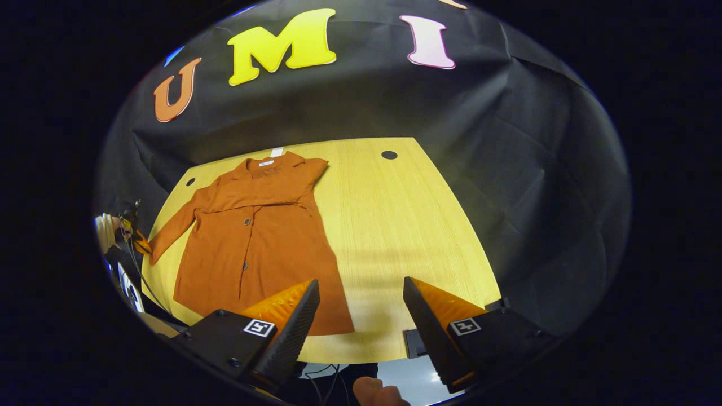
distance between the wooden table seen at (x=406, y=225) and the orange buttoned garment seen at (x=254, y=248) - 0.340 m.
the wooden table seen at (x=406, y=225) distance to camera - 0.399 m.
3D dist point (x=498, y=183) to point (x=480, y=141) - 0.232 m.
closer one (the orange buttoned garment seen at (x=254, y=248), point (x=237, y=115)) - The orange buttoned garment seen at (x=254, y=248).
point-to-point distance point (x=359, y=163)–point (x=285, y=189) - 0.249 m.
